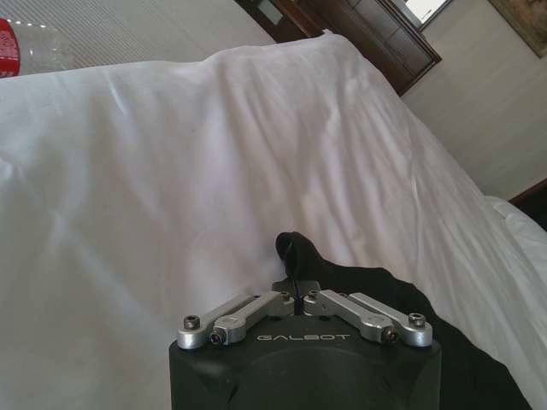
[request] Pixel 360,181 or pixel 208,80: which one is farther away from the camera? Tell me briefly.
[reply] Pixel 360,181 is the farther one.
[request] Pixel 0,151 or pixel 260,203: which one is farther away from the camera? Tell me briefly.
[reply] Pixel 260,203 is the farther one.
[request] Pixel 385,120 or pixel 352,116: which one is farther away from the camera? Tell me briefly.
[reply] Pixel 385,120 is the farther one.
[request] For this image, determine the depth of pixel 137,313. Give it in mm. Tell me briefly.
[reply] Pixel 137,313 sits about 156 millimetres away.
